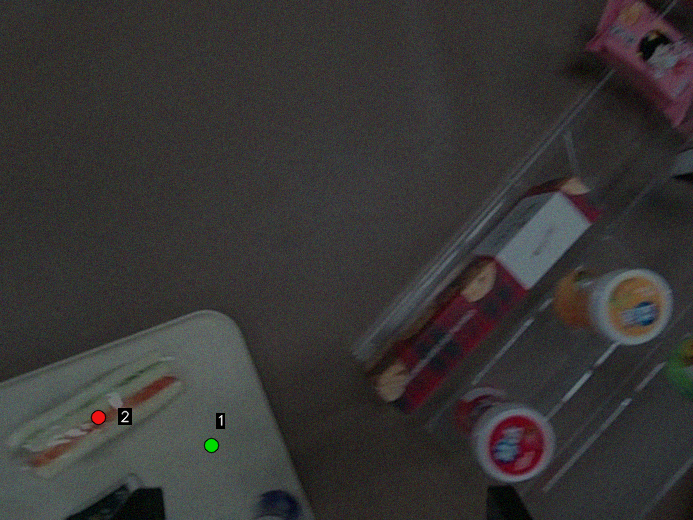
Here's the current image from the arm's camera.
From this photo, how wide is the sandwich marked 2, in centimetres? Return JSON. {"answer_cm": 4.8}
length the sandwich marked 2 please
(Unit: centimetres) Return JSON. {"answer_cm": 14.5}
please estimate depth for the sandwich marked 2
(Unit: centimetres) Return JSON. {"answer_cm": 47.7}
